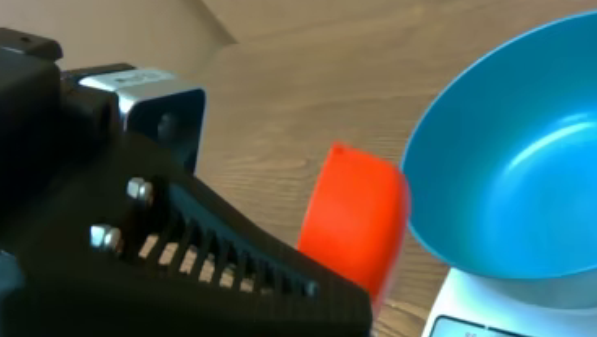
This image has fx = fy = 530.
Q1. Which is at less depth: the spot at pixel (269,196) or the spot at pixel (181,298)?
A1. spot at pixel (181,298)

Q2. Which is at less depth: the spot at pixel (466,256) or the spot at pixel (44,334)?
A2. spot at pixel (44,334)

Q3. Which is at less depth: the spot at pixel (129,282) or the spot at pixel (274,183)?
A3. spot at pixel (129,282)

